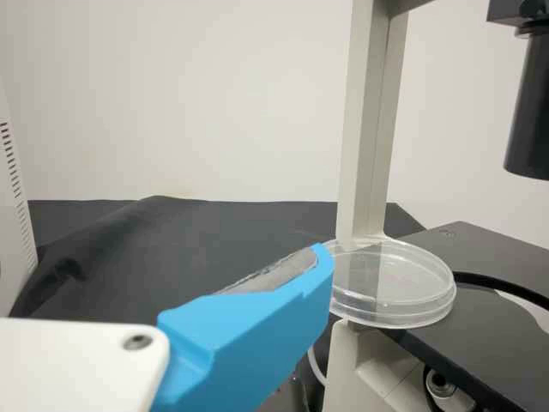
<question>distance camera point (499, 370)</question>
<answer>0.178 metres</answer>
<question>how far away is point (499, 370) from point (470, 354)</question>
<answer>0.013 metres</answer>
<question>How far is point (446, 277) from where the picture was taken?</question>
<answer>0.223 metres</answer>
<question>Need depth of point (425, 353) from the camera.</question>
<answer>0.195 metres</answer>
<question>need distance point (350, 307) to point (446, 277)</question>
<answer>0.061 metres</answer>
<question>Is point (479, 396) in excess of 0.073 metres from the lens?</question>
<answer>Yes</answer>
